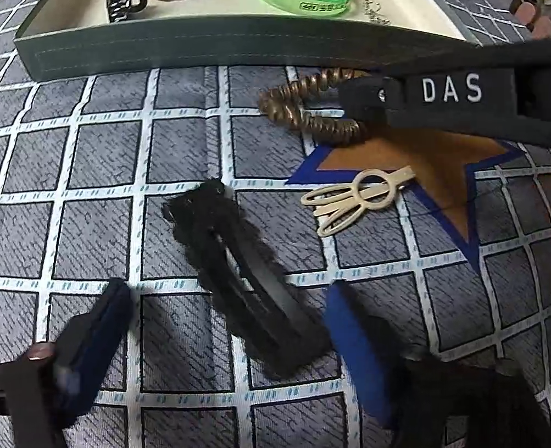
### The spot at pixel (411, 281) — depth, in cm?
It's about 13.6 centimetres away.

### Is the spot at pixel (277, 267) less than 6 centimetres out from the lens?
no

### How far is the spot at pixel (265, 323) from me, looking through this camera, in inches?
Estimated at 4.7 inches.

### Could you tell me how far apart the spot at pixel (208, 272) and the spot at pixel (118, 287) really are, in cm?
approx 3.4 centimetres

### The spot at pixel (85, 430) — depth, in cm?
Depth: 9.3 centimetres.

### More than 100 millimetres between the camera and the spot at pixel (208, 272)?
yes

